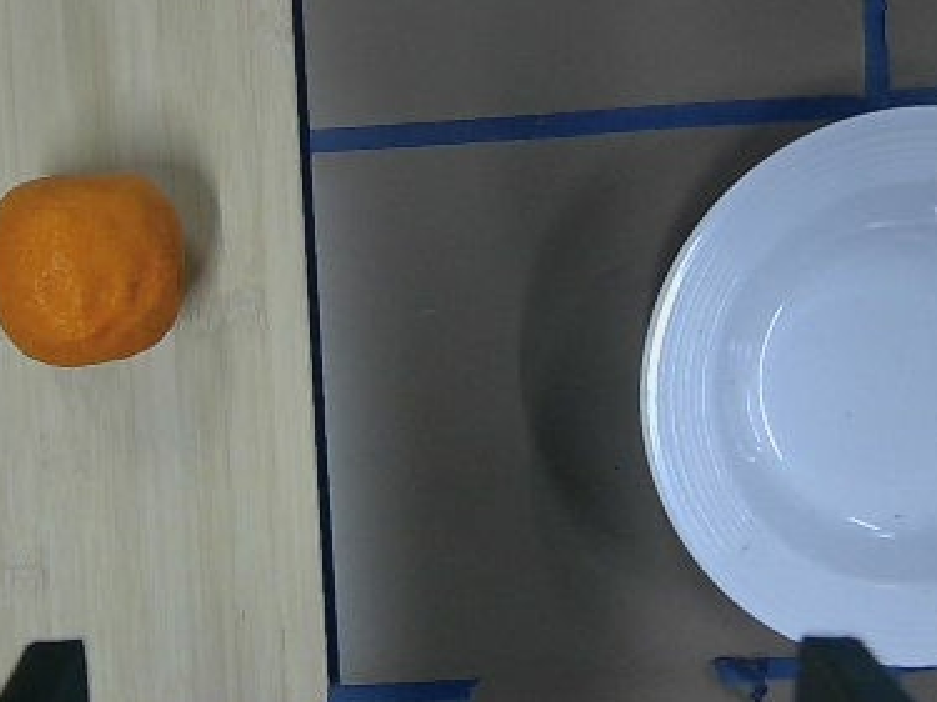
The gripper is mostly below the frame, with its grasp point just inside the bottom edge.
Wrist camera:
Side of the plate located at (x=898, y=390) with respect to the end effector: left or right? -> Right.
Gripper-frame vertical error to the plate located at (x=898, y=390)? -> 3.5 cm down.
